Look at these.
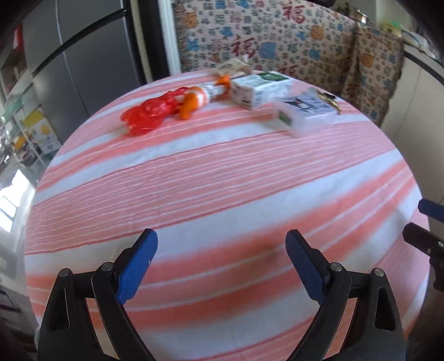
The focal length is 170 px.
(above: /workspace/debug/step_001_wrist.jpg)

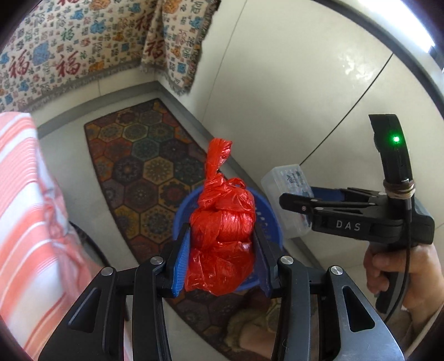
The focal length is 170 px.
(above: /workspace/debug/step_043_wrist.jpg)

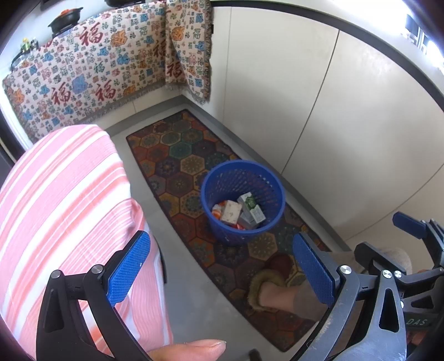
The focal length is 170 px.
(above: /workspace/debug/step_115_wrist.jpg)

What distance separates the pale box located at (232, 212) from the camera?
0.622 m
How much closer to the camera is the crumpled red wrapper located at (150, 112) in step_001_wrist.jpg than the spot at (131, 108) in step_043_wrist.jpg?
0.590 m
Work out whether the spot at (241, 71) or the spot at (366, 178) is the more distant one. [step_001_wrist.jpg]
the spot at (241, 71)
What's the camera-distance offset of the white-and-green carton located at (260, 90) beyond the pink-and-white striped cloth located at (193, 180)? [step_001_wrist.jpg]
0.059 m
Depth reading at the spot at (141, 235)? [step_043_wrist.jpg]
0.506 m
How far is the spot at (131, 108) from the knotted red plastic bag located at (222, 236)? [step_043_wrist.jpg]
0.947 m
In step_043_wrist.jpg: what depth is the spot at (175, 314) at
0.409 m
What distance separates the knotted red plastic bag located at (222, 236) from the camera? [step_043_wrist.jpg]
0.100 m
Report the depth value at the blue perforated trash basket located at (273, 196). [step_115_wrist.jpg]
0.525 m
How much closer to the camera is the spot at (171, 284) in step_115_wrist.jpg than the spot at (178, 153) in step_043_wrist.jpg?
0.167 m
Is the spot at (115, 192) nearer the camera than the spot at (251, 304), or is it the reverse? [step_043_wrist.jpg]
the spot at (251, 304)
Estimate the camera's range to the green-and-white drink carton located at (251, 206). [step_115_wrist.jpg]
0.615 m
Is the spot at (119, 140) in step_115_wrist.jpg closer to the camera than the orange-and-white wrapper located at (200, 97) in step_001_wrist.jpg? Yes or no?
no
